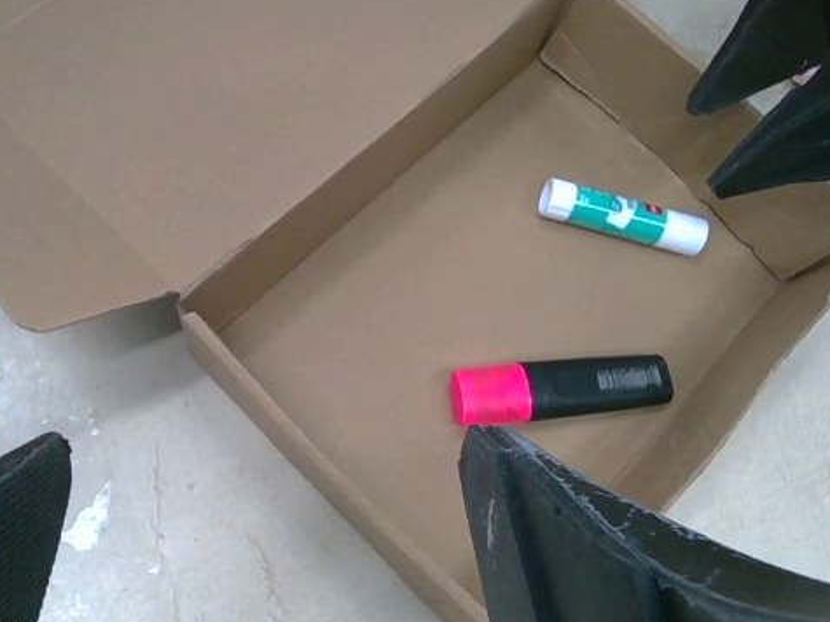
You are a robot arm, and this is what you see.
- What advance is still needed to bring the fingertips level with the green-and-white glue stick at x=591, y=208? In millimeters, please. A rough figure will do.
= 204
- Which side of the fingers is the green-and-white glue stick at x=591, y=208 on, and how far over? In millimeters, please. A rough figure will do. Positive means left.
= -144
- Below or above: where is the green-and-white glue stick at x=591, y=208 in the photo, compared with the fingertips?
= above
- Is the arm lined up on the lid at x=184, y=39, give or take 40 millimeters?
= no
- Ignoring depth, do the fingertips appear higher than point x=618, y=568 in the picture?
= yes
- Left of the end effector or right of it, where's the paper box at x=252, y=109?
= left
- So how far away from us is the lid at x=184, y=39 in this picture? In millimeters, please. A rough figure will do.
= 355
